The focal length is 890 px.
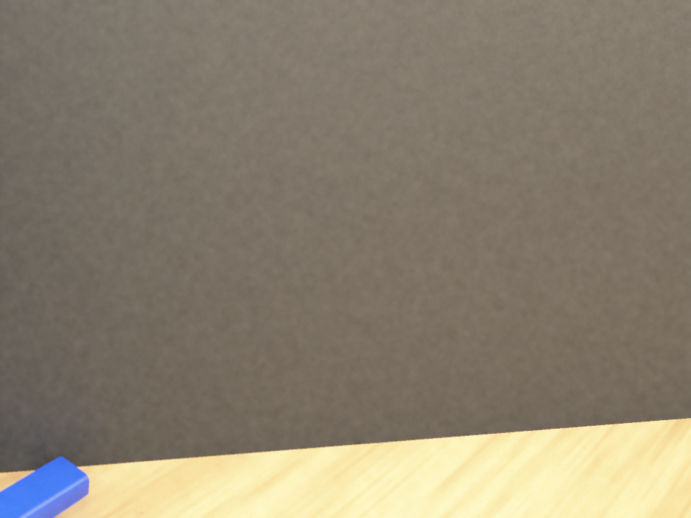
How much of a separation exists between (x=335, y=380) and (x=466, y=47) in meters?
0.111

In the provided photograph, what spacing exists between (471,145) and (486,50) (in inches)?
1.09

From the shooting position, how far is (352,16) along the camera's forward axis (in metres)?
0.224

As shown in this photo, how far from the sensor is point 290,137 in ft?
0.772

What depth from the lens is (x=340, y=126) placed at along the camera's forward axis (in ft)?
0.782

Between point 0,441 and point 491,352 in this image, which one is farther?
point 491,352

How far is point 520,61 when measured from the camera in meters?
0.246

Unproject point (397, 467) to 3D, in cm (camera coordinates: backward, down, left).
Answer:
(-29.4, 6.9, -1.7)

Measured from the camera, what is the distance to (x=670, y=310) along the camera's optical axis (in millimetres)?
317

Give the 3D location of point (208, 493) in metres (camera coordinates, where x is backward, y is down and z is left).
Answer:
(-0.268, 0.071, 0.041)

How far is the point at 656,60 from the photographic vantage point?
26.0 cm

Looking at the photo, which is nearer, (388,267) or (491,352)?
(388,267)

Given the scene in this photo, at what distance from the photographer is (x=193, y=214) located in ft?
0.780

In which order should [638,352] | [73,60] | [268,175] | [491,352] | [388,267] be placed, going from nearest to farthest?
1. [73,60]
2. [268,175]
3. [388,267]
4. [491,352]
5. [638,352]

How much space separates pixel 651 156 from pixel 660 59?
32 millimetres

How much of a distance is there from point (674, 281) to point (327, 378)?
0.127 meters

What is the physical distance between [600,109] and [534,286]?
0.061 metres

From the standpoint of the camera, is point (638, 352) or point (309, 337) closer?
point (309, 337)

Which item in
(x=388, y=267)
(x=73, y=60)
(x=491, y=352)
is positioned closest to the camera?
(x=73, y=60)

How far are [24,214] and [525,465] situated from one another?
0.185 metres

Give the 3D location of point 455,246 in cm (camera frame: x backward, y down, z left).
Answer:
(-27.1, -0.4, -3.3)

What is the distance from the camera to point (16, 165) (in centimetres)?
21.6

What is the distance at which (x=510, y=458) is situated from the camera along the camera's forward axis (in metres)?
0.309
